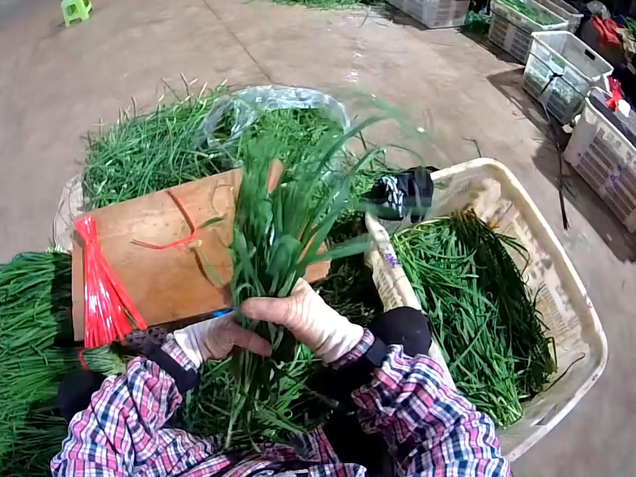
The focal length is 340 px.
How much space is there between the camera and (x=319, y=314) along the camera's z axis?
1.231 feet

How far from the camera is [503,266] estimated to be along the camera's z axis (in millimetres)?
897

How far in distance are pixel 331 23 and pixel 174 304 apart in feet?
6.55

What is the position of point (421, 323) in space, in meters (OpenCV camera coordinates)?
(0.174, 0.142, 0.538)

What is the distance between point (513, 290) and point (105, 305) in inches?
40.57

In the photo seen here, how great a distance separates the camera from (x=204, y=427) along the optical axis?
0.59 meters

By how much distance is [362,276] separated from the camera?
0.97m

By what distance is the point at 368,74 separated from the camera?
158.2 centimetres

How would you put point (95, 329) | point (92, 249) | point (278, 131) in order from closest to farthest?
1. point (95, 329)
2. point (92, 249)
3. point (278, 131)

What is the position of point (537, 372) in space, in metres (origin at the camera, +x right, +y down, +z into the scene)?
(0.601, 0.372, 0.728)

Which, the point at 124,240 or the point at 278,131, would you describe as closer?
the point at 124,240

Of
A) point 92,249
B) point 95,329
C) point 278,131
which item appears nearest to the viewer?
point 95,329

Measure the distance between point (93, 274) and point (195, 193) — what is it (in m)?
0.33

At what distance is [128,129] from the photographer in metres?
1.30

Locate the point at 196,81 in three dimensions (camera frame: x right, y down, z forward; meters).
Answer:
(-0.606, -0.800, 1.529)

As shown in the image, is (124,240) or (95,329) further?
(124,240)

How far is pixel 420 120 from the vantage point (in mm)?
1408

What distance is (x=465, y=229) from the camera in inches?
37.02

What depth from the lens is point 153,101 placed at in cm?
143.9

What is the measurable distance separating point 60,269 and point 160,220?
0.42 meters

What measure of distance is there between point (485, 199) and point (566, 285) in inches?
14.51

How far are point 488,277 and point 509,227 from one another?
152 mm
